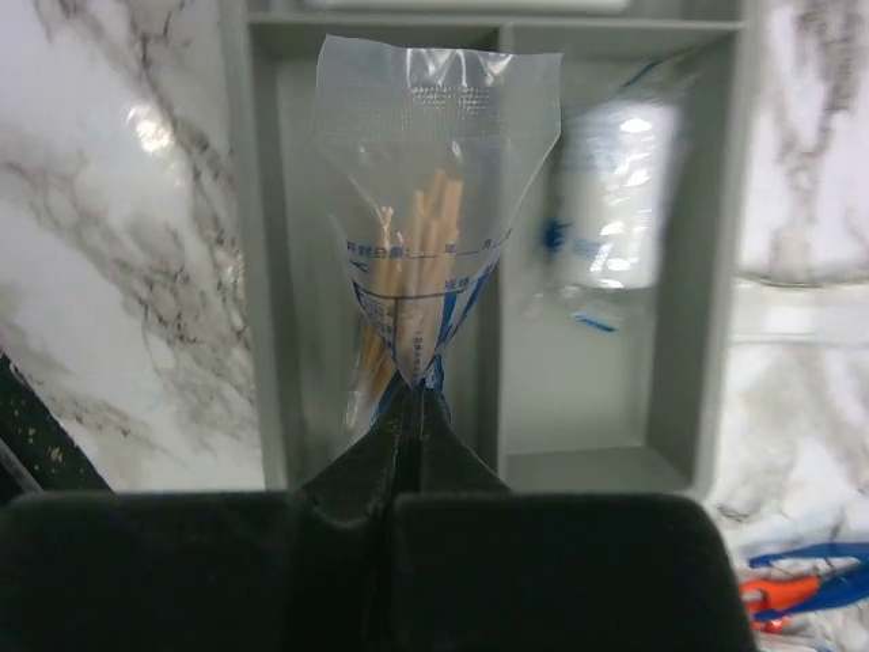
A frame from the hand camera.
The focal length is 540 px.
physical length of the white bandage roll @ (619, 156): 2.1 inches
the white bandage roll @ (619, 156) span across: 1.3 inches
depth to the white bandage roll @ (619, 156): 5.9 inches
